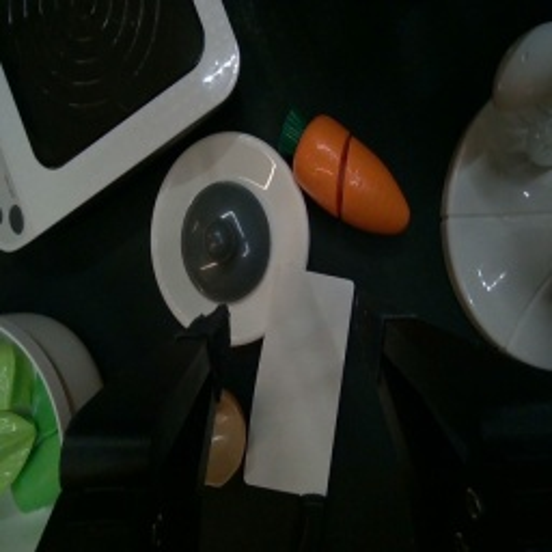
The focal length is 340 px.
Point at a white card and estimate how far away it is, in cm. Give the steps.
Location: (300, 391)
Opposite edges: (258, 376), (339, 388)
Size in pixels = sqrt((339 - 258)^2 + (388 - 376)^2) = 82 px
Physical size ≈ 5.2 cm
Distance from the camera = focal length * physical size / size in pixels = 340 * 5.2 / 82 = 21.6 cm
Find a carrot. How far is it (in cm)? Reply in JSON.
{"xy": [352, 175], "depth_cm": 19.4}
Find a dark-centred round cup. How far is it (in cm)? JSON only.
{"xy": [227, 227], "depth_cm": 20.6}
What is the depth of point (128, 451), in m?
0.070
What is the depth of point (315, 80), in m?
0.225
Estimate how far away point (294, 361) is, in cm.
21.5
